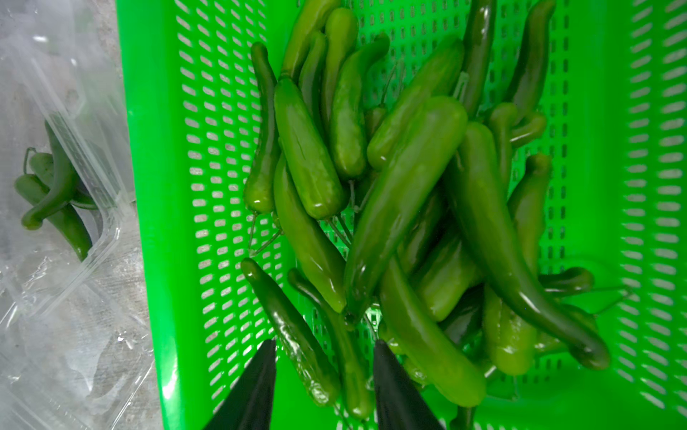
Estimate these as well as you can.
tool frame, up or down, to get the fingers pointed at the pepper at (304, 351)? Down
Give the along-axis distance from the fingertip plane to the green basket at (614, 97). 8.5 cm
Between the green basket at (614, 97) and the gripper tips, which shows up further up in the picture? The green basket at (614, 97)
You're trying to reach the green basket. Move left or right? Right
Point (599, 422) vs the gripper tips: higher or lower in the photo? Lower
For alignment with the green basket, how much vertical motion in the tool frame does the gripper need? Up 8.2 cm
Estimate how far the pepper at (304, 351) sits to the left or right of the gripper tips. Left 1.7 cm
